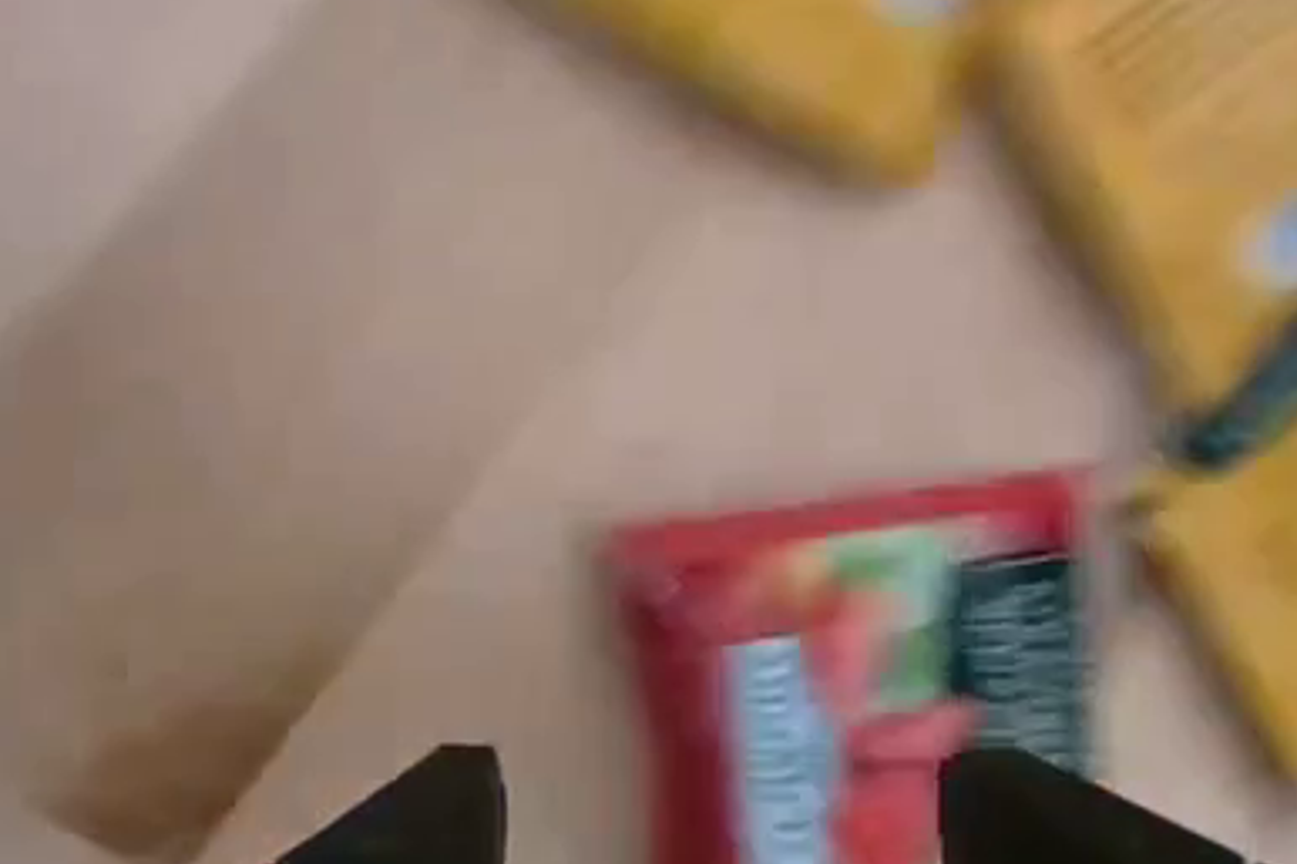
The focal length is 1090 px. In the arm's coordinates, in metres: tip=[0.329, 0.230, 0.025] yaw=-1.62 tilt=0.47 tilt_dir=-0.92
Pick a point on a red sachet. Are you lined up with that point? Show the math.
Red sachet: pixel (861, 744)
Where the gripper would land: (637, 727)
Offset right in the picture ≈ 0.028 m
Offset up in the picture ≈ -0.004 m
Picture right, in the arm's axes = (cos(yaw), sin(yaw)) = (cos(-1.62), sin(-1.62)) = (-0.049, -0.999)
Picture up, in the arm's axes = (-sin(yaw), cos(yaw)) = (0.999, -0.049)
Move = offset right · picture right + offset up · picture up = 0.028 · (-0.049, -0.999) + (-0.004) · (0.999, -0.049) = (-0.005, -0.028) m
Goal = tip + move = (0.329, 0.230) + (-0.005, -0.028) = (0.324, 0.202) m
Length of the move = √((-0.005)² + (-0.028)²) = 0.028 m
Lined up (within 0.02 m)? 0.028 ≥ 0.02, so no
